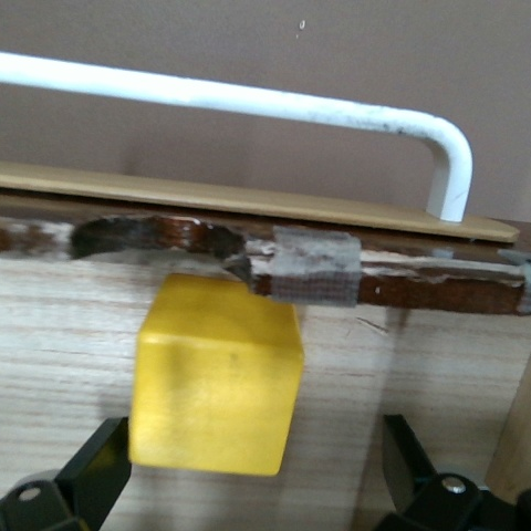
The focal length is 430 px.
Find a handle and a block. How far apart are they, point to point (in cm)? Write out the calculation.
Handle: pixel (206, 94), depth ~ 11.6 cm
Block: pixel (217, 375), depth ~ 12.6 cm
Offset across the image ~ 7.9 cm
Depth offset = 12.6 - 11.6 = 1.0 cm
Straight-line distance = sqrt(offset across the image**2 + depth offset**2) = sqrt(7.9**2 + 1.0**2) = 8.0 cm
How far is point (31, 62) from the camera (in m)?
0.113
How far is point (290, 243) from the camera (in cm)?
10.1
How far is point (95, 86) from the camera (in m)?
0.115
